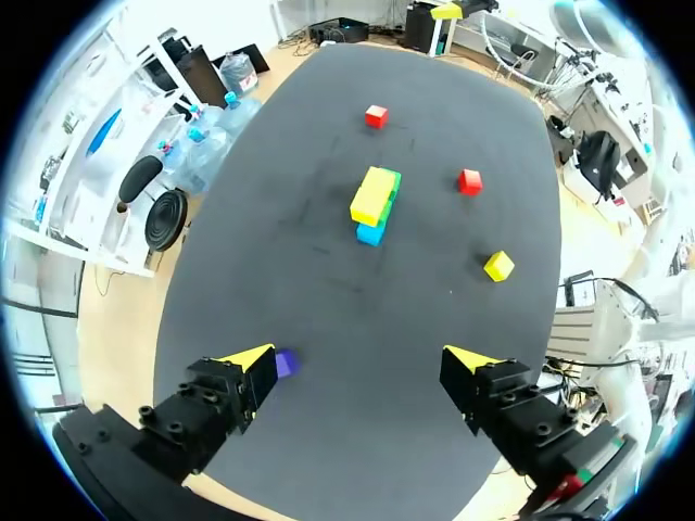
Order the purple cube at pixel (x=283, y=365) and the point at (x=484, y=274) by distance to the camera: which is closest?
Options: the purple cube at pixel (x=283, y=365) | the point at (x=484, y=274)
the purple cube at pixel (x=283, y=365)
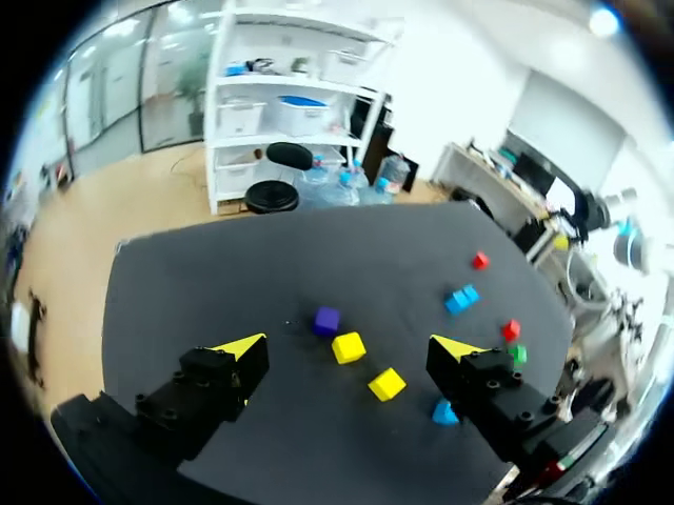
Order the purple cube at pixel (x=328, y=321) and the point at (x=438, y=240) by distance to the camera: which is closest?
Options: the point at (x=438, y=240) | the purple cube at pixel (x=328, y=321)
the purple cube at pixel (x=328, y=321)
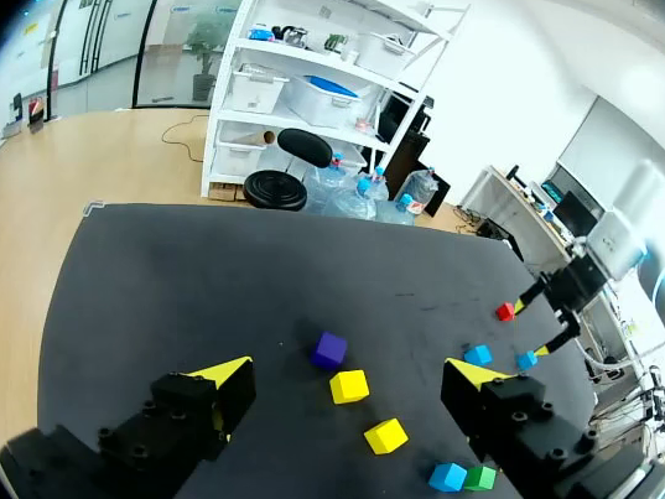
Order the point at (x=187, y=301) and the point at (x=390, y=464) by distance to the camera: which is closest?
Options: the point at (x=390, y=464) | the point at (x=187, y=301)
the point at (x=390, y=464)
